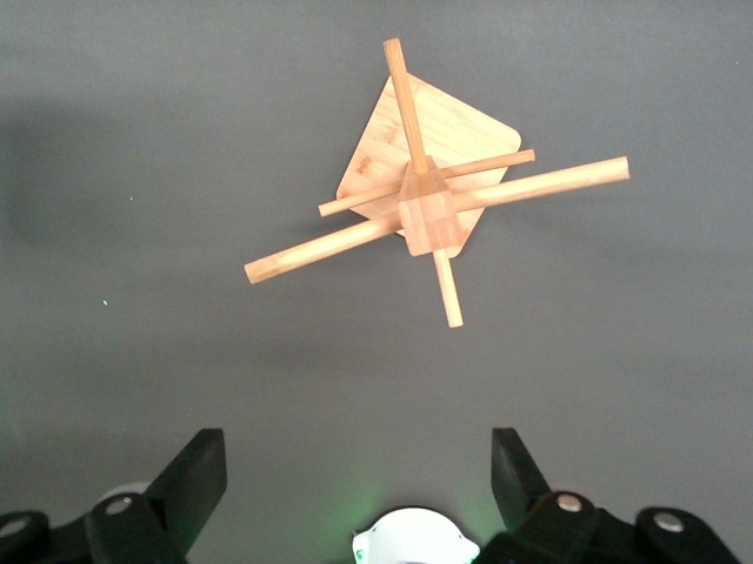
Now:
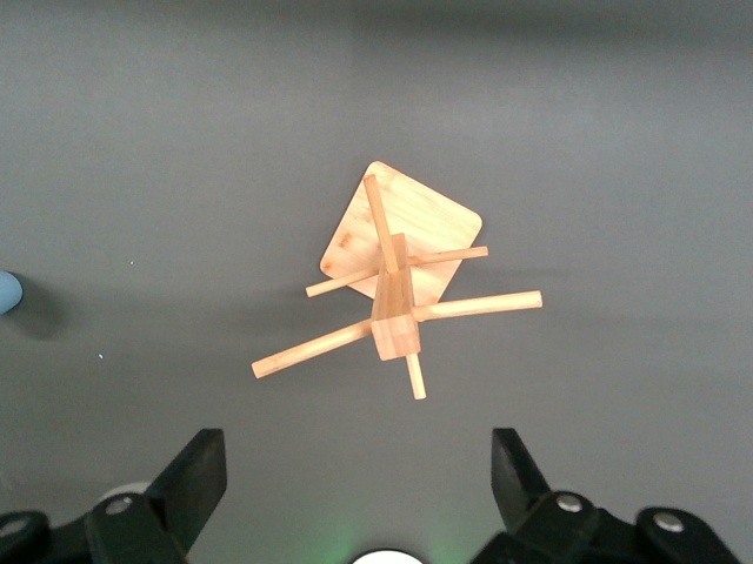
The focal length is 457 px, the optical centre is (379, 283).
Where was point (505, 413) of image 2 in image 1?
[543, 360]
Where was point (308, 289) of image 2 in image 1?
[322, 207]
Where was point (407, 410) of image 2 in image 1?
[436, 359]
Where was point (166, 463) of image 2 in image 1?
[178, 415]
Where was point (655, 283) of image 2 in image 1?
[724, 210]
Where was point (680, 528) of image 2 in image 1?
on the gripper
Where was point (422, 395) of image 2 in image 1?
[458, 322]
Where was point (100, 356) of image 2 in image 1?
[104, 303]
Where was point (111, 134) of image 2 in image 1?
[98, 49]
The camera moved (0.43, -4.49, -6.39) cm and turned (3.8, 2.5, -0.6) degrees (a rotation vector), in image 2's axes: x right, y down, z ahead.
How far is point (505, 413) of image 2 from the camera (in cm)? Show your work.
Same point in image 1: (543, 360)
Lens distortion: small
Corrected for the turn = (543, 360) rotated by (-3.8, -2.5, 0.6) degrees = (522, 392)
Shift in y = 392 - 413 = -21 px
Pixels from centre = 392 - 283 = 109 px
Depth = (focal length * move down - pixels from centre * move ahead) / shift = (457 * (-4.49) - 109 * (-6.39)) / (-21) = (-2051.93 - (-696.51)) / (-21) = -1355.42 / (-21) = 64.5 cm
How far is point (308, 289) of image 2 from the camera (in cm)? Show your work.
Same point in image 1: (322, 207)
Lens distortion: small
Corrected for the turn = (322, 207) rotated by (-3.8, -2.5, 0.6) degrees = (303, 237)
Shift in y = 237 - 289 = -52 px
Pixels from centre = 237 - 283 = -46 px
Depth = (focal length * move down - pixels from centre * move ahead) / shift = (457 * (-4.49) - (-46) * (-6.39)) / (-52) = (-2051.93 - 293.94) / (-52) = -2345.87 / (-52) = 45.1 cm
